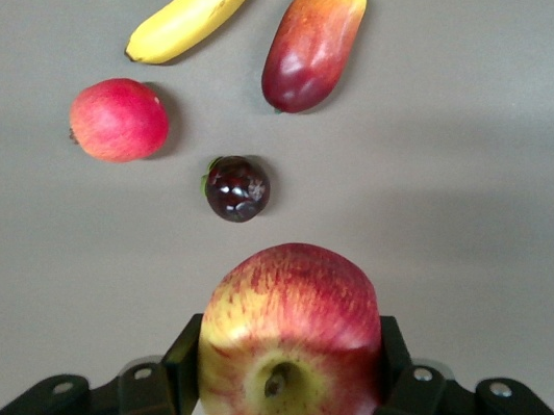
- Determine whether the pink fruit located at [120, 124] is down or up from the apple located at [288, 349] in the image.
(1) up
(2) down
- 1
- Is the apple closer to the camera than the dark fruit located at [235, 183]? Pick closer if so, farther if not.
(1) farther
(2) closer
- 2
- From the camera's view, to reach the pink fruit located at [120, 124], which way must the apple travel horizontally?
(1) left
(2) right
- 1
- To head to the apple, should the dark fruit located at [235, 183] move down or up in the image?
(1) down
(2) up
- 1
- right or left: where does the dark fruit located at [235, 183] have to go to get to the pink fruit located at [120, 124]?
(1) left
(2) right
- 1
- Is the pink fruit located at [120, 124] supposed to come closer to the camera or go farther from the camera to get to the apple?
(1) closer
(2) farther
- 1
